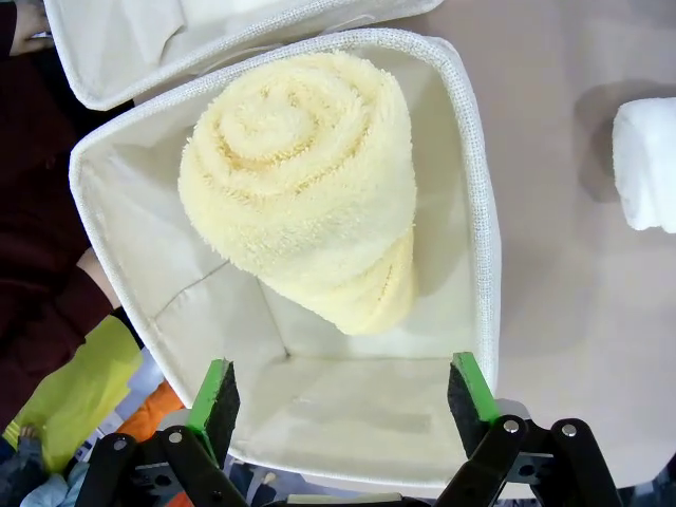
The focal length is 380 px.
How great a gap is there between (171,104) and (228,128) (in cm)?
5.7

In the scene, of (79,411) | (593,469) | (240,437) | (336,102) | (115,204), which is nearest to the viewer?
(593,469)

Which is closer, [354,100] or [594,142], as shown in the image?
[354,100]

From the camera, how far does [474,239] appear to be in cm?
14.3

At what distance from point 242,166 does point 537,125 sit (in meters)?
0.210

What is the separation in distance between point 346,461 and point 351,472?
12 millimetres

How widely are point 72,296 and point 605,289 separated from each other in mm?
591

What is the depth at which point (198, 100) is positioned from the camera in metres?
0.145

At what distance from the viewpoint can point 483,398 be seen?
0.107 meters

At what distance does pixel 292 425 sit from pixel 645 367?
359 millimetres

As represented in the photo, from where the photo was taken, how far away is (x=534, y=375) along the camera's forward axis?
332 mm

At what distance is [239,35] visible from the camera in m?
0.142

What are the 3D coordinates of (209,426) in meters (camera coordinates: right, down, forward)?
(-0.038, 0.049, 0.102)

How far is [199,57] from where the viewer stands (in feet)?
0.499

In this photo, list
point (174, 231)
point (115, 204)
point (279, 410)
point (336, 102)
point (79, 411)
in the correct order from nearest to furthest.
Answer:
point (336, 102) → point (115, 204) → point (174, 231) → point (279, 410) → point (79, 411)

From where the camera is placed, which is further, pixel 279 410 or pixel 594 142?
pixel 279 410

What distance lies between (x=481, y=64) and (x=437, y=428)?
273mm

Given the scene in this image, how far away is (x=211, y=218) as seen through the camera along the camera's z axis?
116mm

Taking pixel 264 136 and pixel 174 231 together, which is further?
pixel 174 231

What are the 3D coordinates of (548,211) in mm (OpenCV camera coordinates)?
(157, -35, 254)

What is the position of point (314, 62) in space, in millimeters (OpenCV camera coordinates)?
(-8, -66, 117)

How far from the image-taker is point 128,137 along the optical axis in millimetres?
176

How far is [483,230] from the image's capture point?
0.139m
